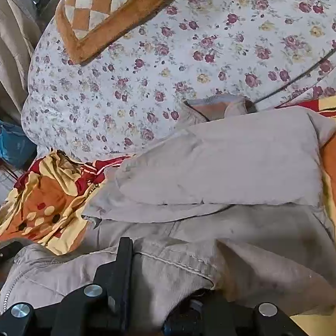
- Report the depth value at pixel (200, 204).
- 12.0 inches
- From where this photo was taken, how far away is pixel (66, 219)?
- 23.0 inches
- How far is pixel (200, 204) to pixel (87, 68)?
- 21.9 inches
